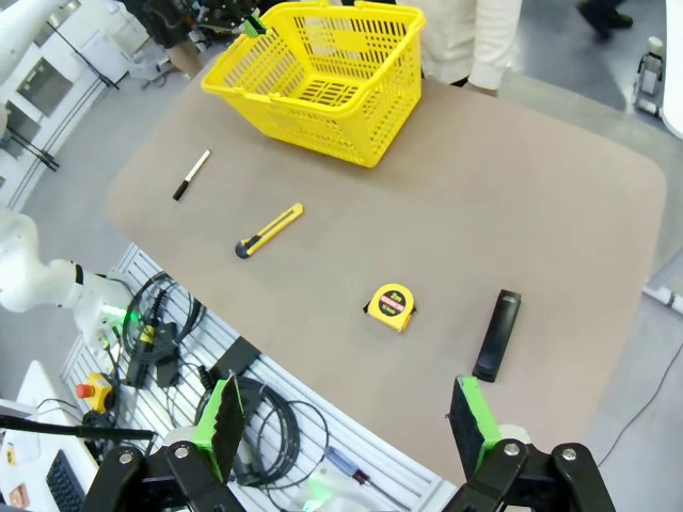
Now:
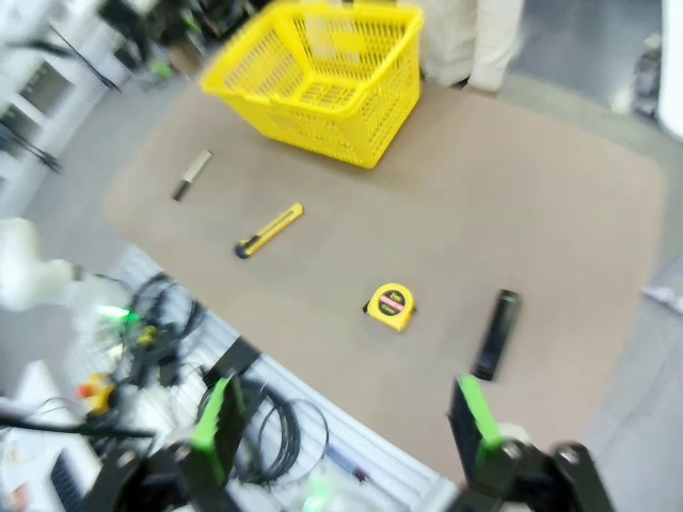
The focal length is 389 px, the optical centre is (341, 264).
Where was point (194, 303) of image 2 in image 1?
[193, 303]
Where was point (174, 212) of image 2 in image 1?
[174, 212]
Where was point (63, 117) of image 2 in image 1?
[60, 115]
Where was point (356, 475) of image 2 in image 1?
[356, 478]
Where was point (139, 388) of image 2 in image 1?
[136, 389]
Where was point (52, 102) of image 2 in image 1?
[50, 100]
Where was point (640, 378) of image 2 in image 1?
[641, 379]
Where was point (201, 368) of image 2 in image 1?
[199, 369]
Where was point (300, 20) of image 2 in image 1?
[300, 17]
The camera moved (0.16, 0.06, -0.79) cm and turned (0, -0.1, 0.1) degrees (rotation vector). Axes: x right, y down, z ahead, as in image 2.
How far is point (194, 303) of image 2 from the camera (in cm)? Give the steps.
Match in image 1: (193, 303)
Lens distortion: too large to triangulate
Depth ~ 83.6 cm
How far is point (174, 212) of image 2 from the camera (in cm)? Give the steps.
Match in image 1: (174, 212)
Lens distortion: too large to triangulate
Depth ~ 79.7 cm
